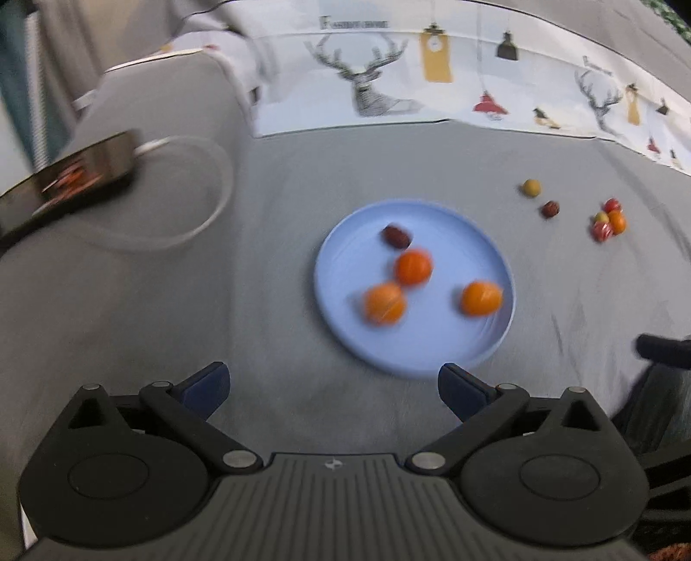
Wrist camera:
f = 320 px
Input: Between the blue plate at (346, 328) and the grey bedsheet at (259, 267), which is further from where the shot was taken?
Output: The grey bedsheet
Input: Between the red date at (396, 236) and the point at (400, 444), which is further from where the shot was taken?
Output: The red date at (396, 236)
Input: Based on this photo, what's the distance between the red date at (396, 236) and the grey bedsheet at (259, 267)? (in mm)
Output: Approximately 149mm
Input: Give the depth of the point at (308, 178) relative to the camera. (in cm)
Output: Approximately 41.3cm
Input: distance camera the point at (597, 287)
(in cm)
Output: Approximately 30.9cm
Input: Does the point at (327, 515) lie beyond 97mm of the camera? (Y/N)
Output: N
